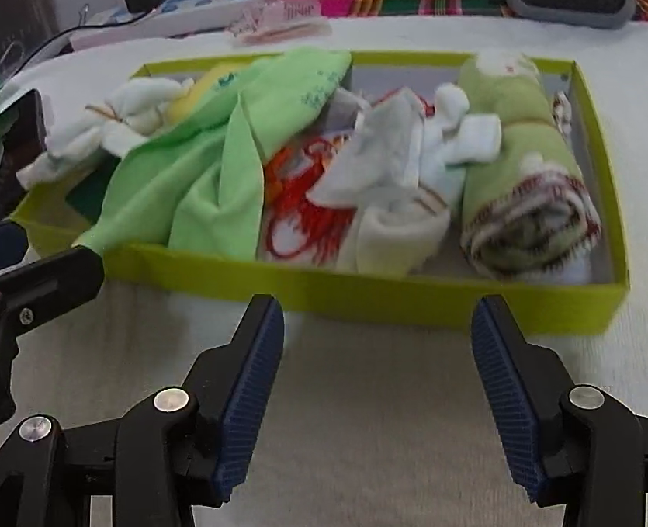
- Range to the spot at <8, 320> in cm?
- 10.9 centimeters
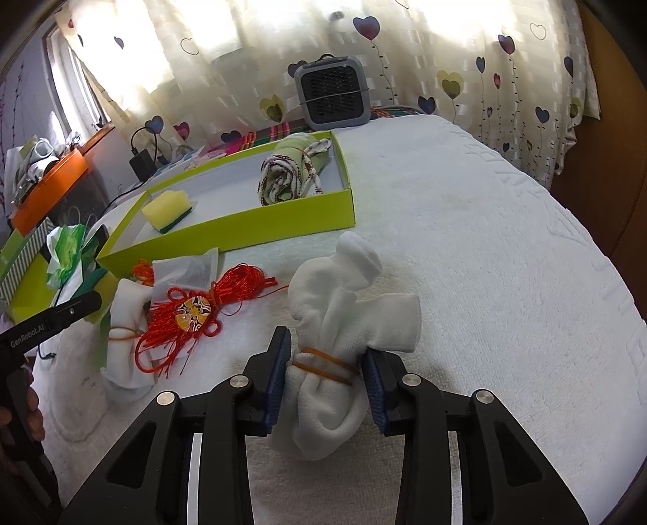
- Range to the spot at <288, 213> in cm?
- 17.1 centimeters
